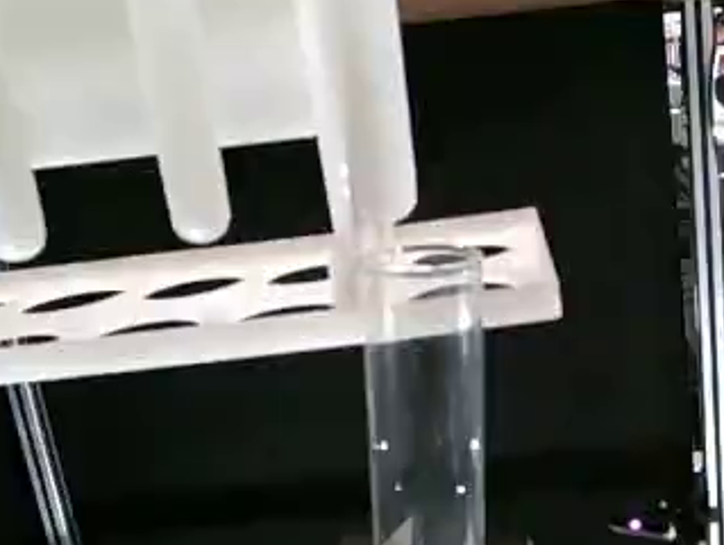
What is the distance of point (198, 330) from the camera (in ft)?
0.49

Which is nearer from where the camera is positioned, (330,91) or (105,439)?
(330,91)

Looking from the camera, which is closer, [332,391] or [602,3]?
[602,3]

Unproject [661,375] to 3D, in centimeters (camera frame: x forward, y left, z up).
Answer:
(141.2, -49.8, -17.2)

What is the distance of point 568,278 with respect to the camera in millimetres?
1403

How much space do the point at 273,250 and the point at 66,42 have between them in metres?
0.06

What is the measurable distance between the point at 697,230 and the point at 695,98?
202 millimetres

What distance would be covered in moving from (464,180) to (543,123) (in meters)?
0.15

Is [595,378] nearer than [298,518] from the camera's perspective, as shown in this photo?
Yes

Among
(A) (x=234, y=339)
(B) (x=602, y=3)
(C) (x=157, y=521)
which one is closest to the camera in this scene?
(A) (x=234, y=339)

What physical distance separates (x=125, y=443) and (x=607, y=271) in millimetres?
878

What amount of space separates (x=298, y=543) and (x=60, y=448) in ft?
1.46

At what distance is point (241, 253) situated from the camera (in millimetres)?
214

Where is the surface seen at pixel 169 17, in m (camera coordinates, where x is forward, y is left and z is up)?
(0.120, 0.025, 0.033)

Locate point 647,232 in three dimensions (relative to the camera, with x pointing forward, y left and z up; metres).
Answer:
(1.364, -0.456, 0.064)

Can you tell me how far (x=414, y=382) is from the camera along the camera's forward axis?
0.13 m

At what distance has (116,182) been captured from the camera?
147.6 centimetres

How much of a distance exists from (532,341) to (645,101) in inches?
16.81

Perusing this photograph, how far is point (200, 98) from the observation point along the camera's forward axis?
12.3cm

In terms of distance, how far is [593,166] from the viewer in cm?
135.6

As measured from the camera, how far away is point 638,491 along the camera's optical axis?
4.800 ft

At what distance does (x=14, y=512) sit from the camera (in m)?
1.62

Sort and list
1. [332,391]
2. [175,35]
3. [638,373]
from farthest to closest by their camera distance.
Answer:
[332,391], [638,373], [175,35]
